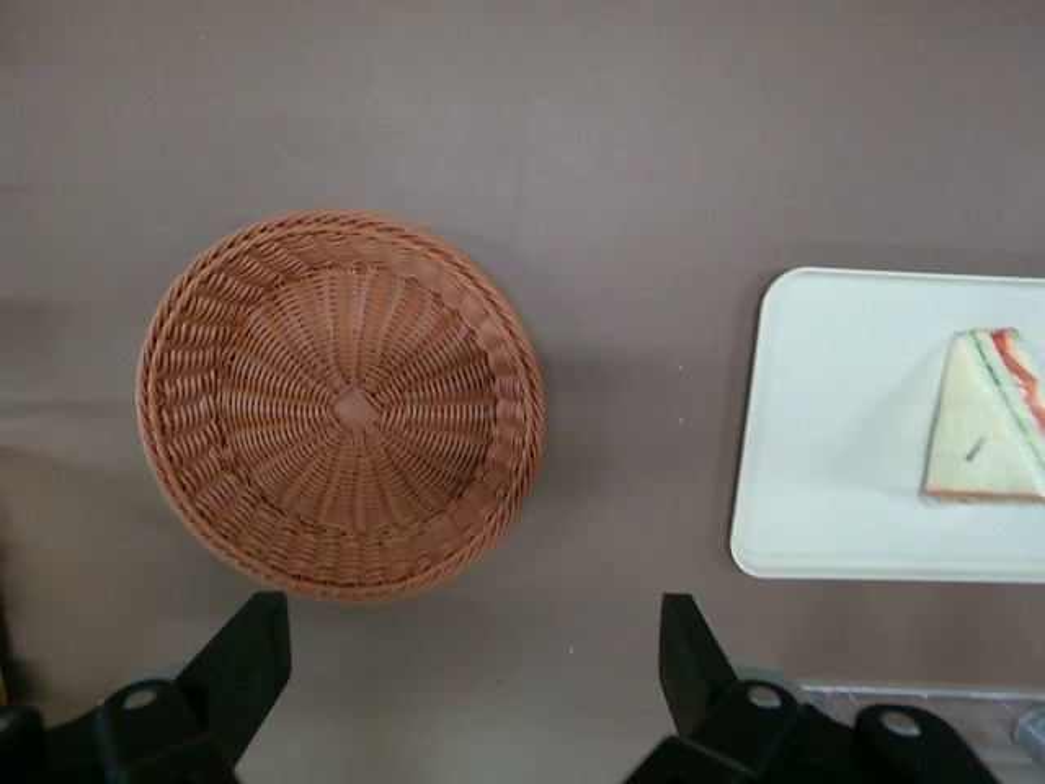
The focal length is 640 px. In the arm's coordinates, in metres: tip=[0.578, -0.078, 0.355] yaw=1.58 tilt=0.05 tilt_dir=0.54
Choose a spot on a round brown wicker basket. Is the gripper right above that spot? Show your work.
Round brown wicker basket: pixel (337, 422)
Spot straight below the gripper: (497, 378)
Error right in the image ≈ -0.128 m
Error up in the image ≈ -0.034 m
Image right, in the arm's axes = (cos(yaw), sin(yaw)) = (cos(1.58), sin(1.58)) = (-0.009, 1.000)
Image up, in the arm's axes = (-sin(yaw), cos(yaw)) = (-1.000, -0.009)
Move = error right × image right + error up × image up = -0.128 × (-0.009, 1.000) + (-0.034) × (-1.000, -0.009) = (0.035, -0.128) m
Target = tip + move = (0.578, -0.078) + (0.035, -0.128) = (0.613, -0.206) m
Distance to move = √(0.035² + (-0.128)²) = 0.133 m
Lined up (within 0.02 m)? 0.133 ≥ 0.02, so no
